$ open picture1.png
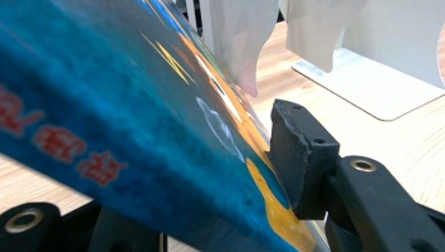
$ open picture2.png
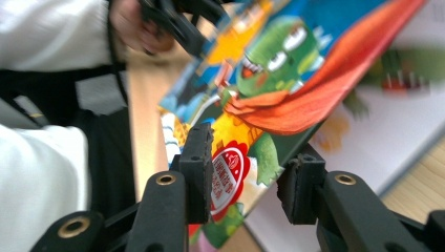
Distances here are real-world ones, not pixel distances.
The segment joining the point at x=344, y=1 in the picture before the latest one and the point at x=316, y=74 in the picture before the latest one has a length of 8.7 centimetres.
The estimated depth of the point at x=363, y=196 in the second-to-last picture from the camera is 6.2 centimetres.
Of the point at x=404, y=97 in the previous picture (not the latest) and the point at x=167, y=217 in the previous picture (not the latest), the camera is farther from the point at x=404, y=97 in the previous picture (not the latest).
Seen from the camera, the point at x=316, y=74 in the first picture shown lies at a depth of 31.6 centimetres.
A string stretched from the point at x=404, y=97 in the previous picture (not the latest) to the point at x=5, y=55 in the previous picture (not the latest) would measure 31.4 centimetres.
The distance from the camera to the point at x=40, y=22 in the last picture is 30.4 centimetres.
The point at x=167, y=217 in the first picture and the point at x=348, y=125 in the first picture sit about 23.9 centimetres from each other.
